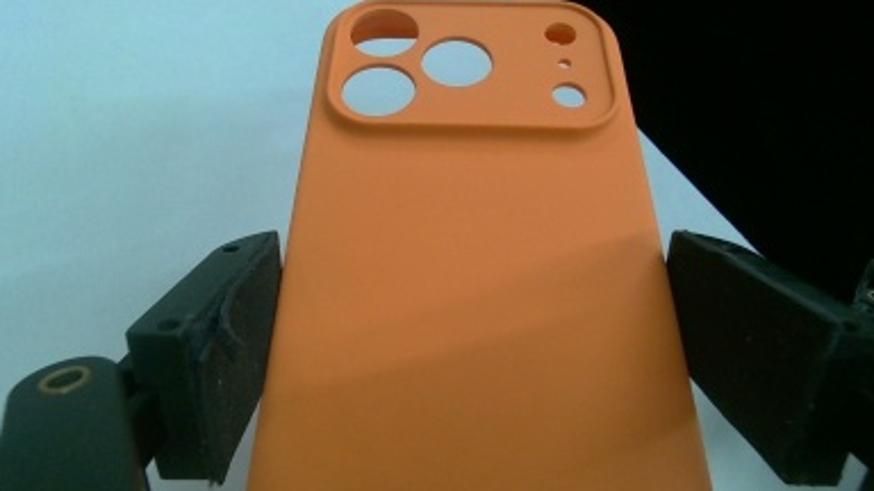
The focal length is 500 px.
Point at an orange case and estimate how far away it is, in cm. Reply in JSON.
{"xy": [476, 403], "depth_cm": 7.8}
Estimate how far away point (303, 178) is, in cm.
9.5
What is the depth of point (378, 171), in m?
0.10
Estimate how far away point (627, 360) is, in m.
0.08
